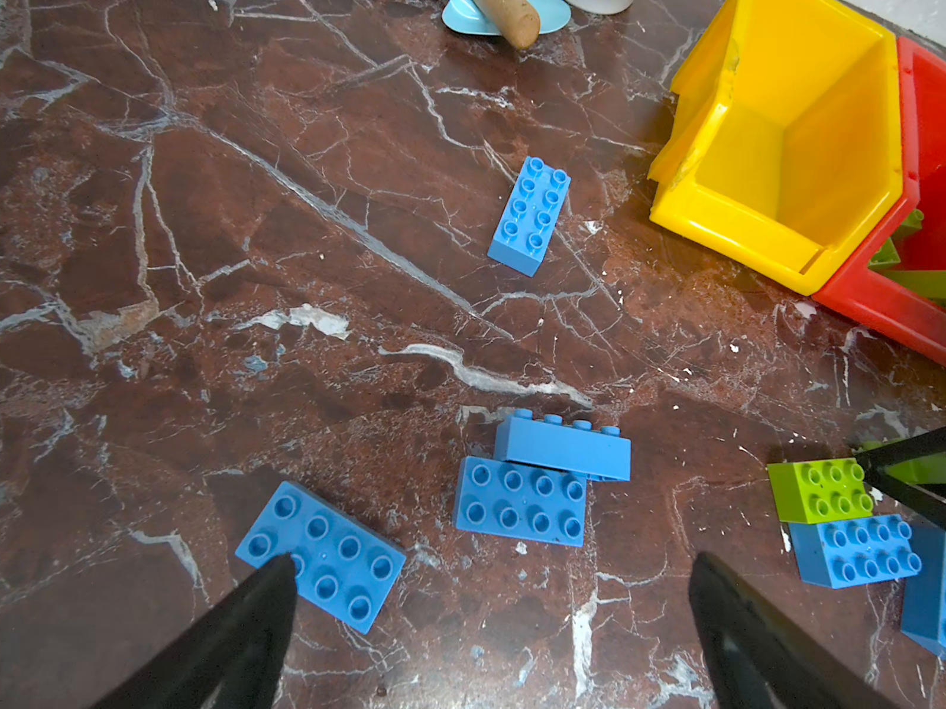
> Compare the adjoining yellow bin @ 778,166 and the blue brick @ 349,565: which one is closer to the gripper's fingertips?
blue brick
> Pretend the robot grabs the blue lego @ 511,500 and brings it to the blue brick @ 349,565. Does the gripper carry it left or right in the frame?
left
> Is the blue lego @ 511,500 farther from the camera or closer to it than the adjoining yellow bin @ 778,166?
closer
> If the blue lego @ 511,500 is your reference, is the adjoining yellow bin @ 778,166 up or down in this image?
up
